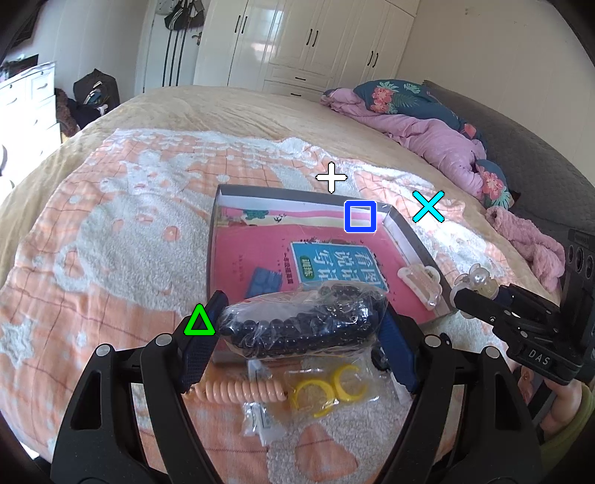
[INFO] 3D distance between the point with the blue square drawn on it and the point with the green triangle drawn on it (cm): 34.7
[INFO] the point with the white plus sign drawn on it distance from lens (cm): 49.2
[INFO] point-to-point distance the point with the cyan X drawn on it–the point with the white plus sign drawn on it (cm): 27.5
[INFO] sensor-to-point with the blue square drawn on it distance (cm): 38.9
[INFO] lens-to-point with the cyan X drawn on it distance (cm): 52.8
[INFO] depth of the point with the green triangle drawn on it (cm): 8.5
